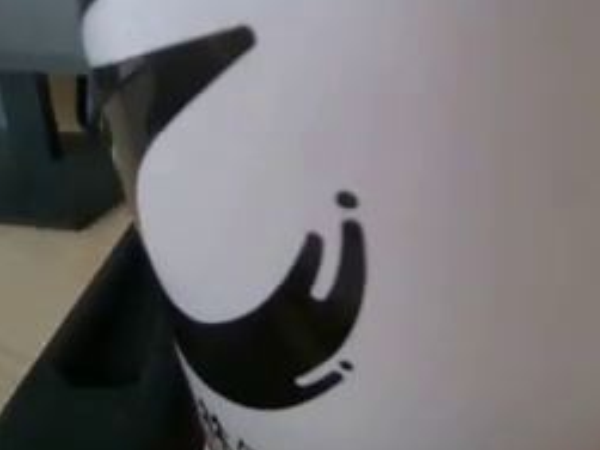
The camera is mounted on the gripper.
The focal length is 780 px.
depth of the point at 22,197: 642 mm
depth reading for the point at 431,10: 50 mm
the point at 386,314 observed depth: 63 mm
